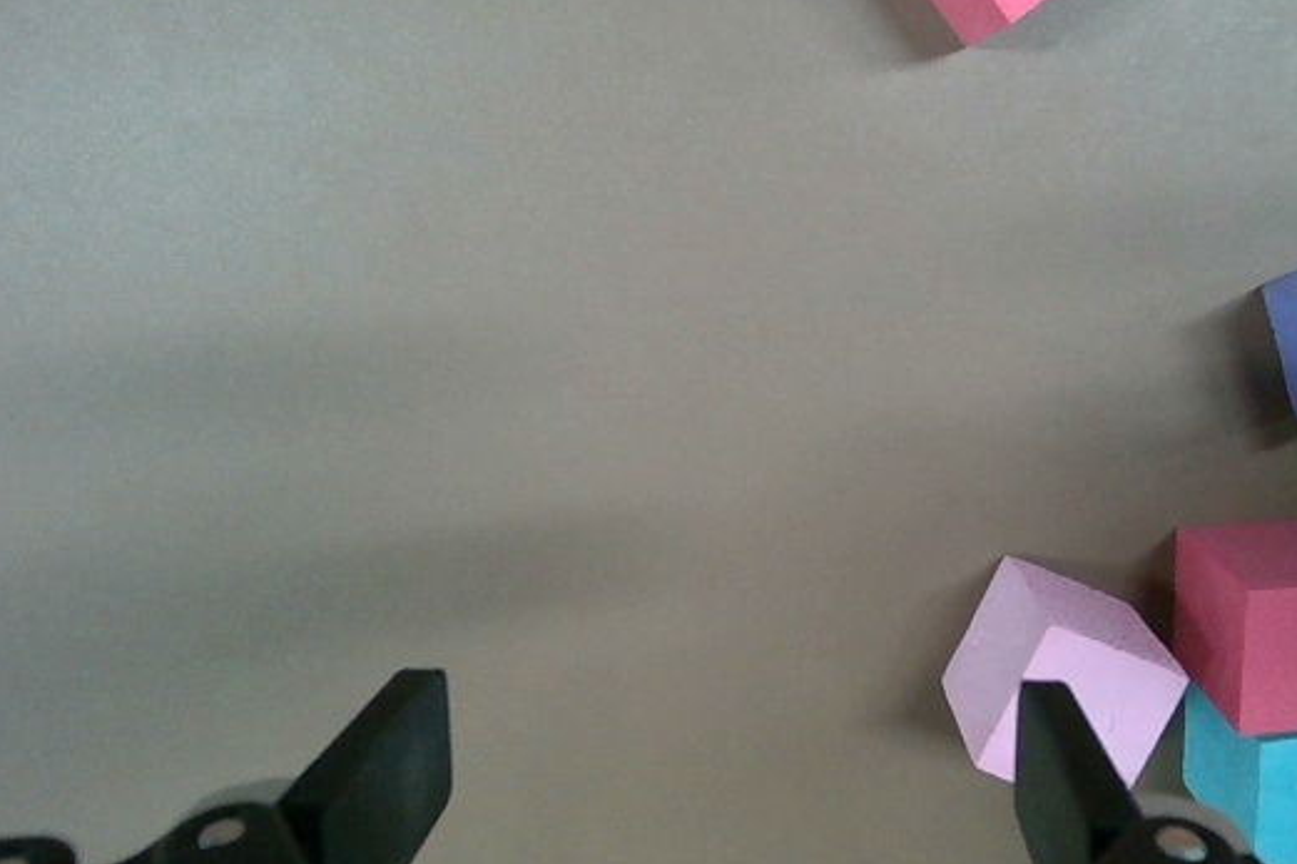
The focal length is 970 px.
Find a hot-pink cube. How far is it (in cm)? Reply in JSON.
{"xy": [1288, 611], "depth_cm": 34.8}
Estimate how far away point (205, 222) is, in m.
0.352
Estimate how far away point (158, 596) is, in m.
0.380
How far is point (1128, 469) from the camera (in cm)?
39.6
